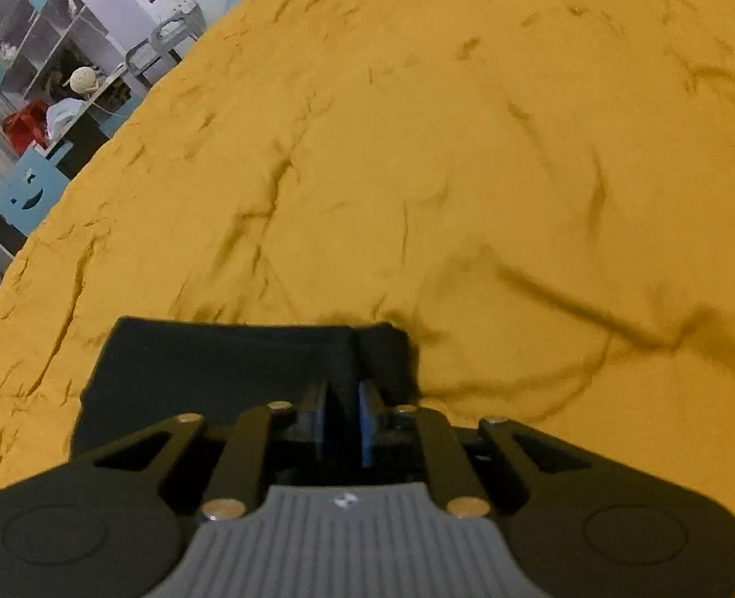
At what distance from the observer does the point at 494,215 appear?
0.204 meters

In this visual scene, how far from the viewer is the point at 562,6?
312mm

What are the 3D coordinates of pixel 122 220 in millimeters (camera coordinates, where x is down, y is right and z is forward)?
(-116, -365, 531)

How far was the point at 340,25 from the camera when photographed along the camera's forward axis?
2.071 feet

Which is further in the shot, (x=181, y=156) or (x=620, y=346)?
(x=181, y=156)

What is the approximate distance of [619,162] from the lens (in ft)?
0.597

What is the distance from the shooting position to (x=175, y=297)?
1.033 ft

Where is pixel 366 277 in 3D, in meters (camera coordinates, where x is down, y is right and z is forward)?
(-0.012, -0.001, 0.223)

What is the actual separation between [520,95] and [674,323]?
0.196 m

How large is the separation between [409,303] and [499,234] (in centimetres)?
5.7

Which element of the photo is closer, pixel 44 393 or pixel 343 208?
pixel 343 208

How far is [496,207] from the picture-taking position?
0.680ft

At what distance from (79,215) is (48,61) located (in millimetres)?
2187

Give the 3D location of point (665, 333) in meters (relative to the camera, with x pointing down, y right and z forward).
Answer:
(0.014, 0.117, 0.130)

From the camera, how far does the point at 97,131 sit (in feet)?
5.888

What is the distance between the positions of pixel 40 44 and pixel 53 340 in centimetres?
248.8

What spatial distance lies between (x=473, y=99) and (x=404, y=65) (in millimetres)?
138

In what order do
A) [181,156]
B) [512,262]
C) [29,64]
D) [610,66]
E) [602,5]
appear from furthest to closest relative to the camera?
1. [29,64]
2. [181,156]
3. [602,5]
4. [610,66]
5. [512,262]

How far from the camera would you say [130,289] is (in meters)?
0.374

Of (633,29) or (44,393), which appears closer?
(633,29)

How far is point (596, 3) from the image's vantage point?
292mm

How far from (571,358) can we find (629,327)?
2.8cm

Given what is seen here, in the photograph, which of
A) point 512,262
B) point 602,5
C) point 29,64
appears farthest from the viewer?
point 29,64
